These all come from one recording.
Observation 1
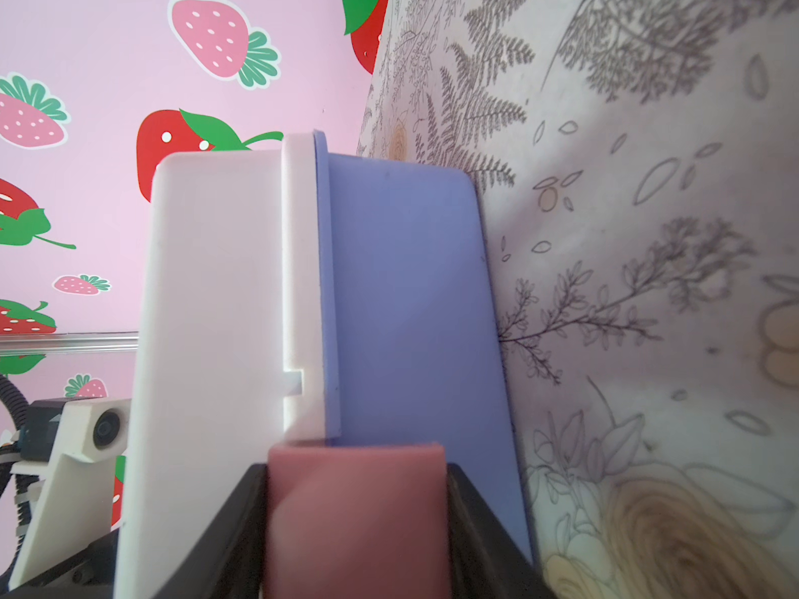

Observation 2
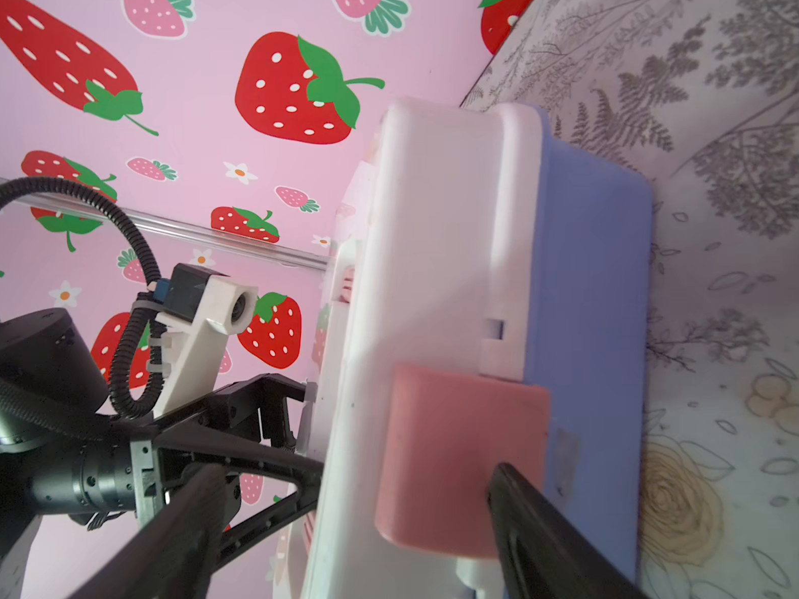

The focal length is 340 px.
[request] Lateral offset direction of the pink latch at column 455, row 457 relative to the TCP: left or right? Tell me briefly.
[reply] Relative to the gripper, the pink latch at column 455, row 457 is on the right.
